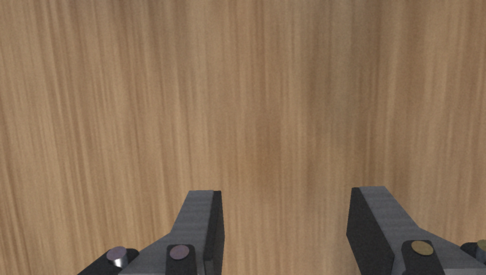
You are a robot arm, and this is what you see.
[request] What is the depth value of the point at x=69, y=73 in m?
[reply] 0.140
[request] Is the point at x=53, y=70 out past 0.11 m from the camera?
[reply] Yes.
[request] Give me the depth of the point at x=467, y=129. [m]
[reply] 0.116
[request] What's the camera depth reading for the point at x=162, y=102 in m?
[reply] 0.135
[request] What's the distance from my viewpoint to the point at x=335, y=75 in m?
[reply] 0.121
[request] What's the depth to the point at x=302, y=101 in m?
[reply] 0.125
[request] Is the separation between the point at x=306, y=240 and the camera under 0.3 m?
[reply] Yes.
